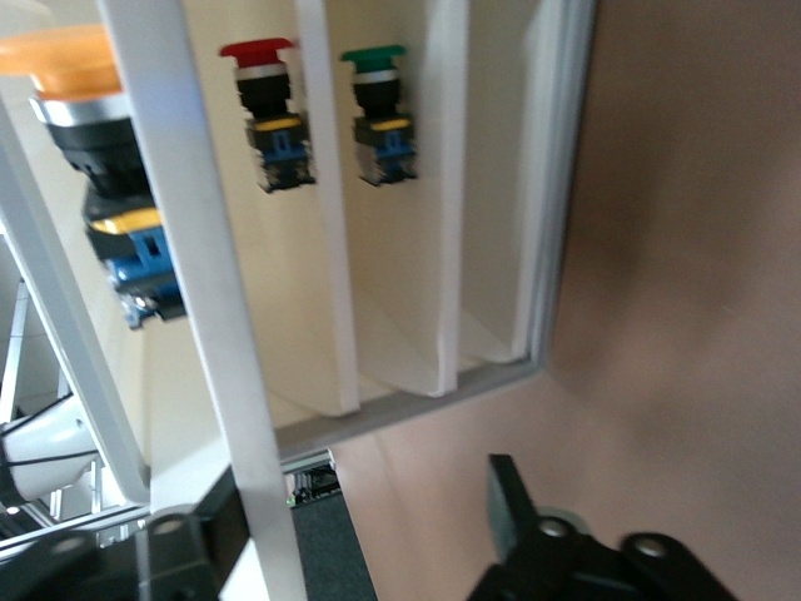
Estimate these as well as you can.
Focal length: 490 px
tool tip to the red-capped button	22 cm
